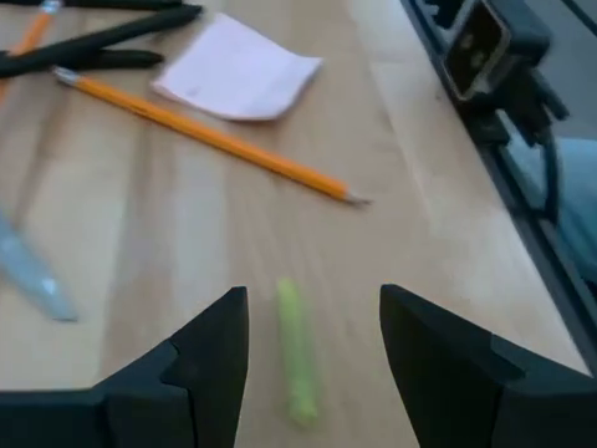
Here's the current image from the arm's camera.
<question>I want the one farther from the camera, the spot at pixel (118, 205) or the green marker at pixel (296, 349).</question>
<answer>That would be the spot at pixel (118, 205).</answer>
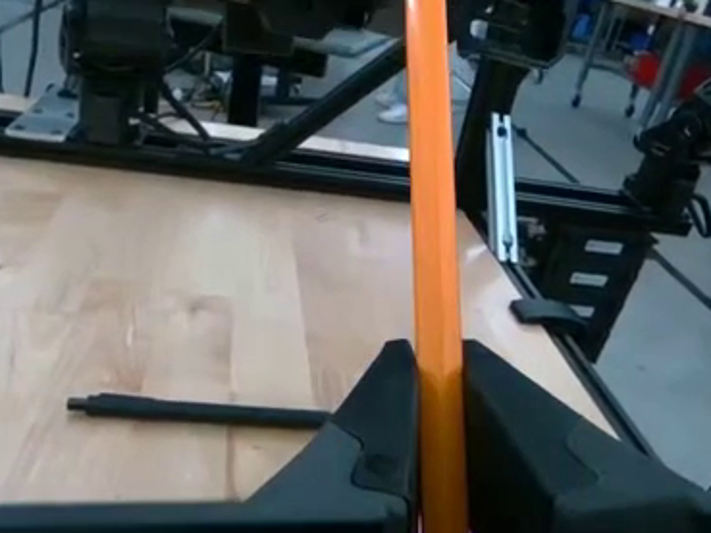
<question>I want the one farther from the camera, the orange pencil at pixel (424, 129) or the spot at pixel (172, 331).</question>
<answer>That would be the spot at pixel (172, 331).</answer>
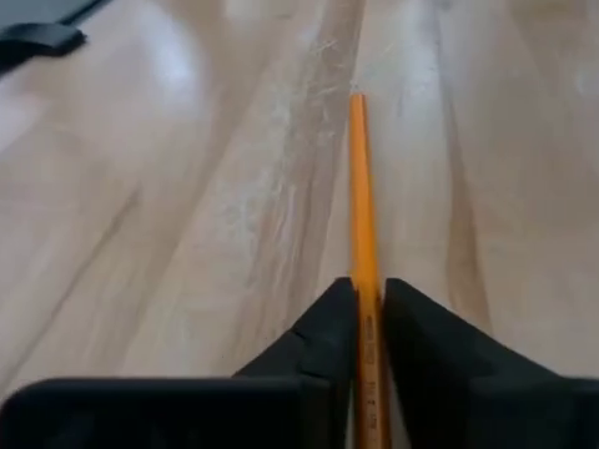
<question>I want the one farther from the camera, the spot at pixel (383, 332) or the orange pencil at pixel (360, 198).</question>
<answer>That would be the orange pencil at pixel (360, 198).</answer>
